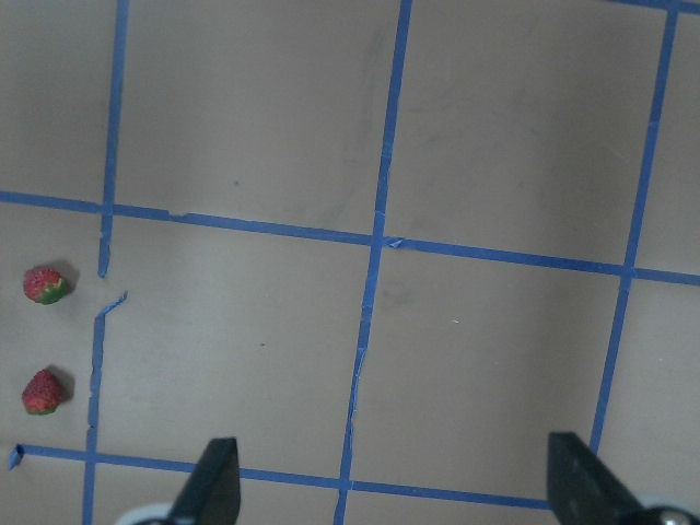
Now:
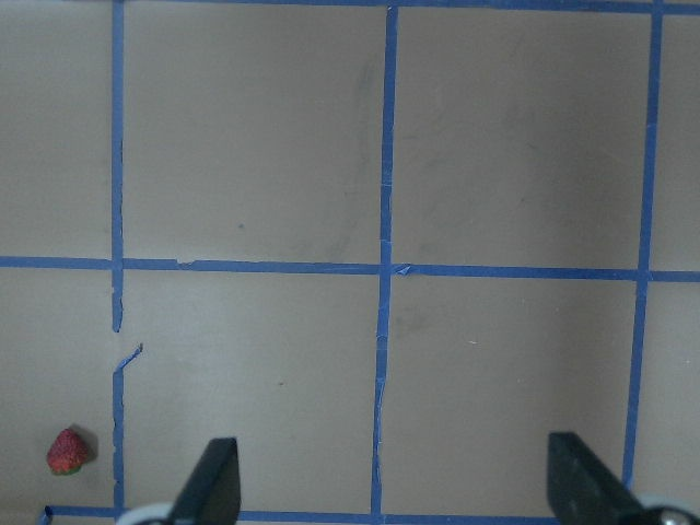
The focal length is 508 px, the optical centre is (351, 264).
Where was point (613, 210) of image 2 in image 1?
[606, 204]
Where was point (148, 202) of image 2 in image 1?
[144, 150]
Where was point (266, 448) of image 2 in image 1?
[242, 406]
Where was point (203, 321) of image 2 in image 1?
[190, 275]
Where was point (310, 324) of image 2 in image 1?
[296, 288]
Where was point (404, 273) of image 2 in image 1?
[395, 247]
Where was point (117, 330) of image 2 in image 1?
[102, 276]
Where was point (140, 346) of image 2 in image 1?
[124, 293]
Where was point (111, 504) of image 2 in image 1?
[83, 448]
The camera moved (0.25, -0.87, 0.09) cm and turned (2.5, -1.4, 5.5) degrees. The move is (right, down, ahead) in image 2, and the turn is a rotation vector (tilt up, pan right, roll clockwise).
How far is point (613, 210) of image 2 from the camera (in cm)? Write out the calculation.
In image 1: (606, 204)
Lens distortion: small
With the camera's turn undone = (606, 204) rotated by (-2.5, 1.4, -5.5) degrees = (614, 201)
Shift in y = 201 - 210 = -9 px, too small to triangulate
Depth by eye ≈ 46.1 cm
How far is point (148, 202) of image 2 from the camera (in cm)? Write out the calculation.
In image 1: (144, 150)
Lens distortion: small
With the camera's turn undone = (144, 150) rotated by (-2.5, 1.4, -5.5) degrees = (151, 193)
Shift in y = 193 - 202 = -9 px, too small to triangulate
Depth by eye ≈ 45.9 cm
